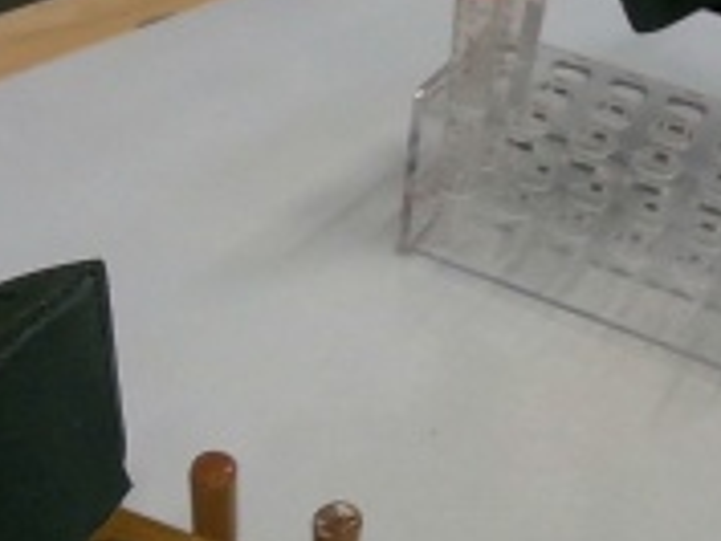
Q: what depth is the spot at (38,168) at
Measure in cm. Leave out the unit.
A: 39.6
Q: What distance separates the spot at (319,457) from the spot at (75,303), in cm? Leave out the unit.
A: 21.0
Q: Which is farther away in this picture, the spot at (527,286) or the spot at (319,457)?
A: spot at (527,286)
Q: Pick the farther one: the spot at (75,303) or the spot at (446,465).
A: spot at (446,465)
